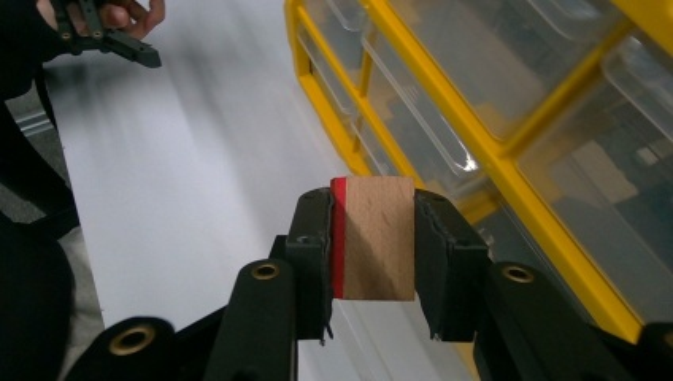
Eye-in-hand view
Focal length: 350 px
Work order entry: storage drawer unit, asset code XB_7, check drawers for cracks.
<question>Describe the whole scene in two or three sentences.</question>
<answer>A black two-jawed gripper holds a small wooden block with a red side above a white surface. A yellow-framed unit with clear plastic drawers stands on the right. At the upper left, a person's hand is next to another black mechanical part.</answer>
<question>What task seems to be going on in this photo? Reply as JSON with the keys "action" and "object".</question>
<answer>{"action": "holding in a gripper", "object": "wooden block with a red side"}</answer>
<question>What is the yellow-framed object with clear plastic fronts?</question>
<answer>It is a storage unit with clear drawers.</answer>
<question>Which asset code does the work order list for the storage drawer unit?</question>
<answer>Asset code XB_7</answer>
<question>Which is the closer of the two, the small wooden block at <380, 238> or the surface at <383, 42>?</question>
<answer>The small wooden block at <380, 238>.</answer>
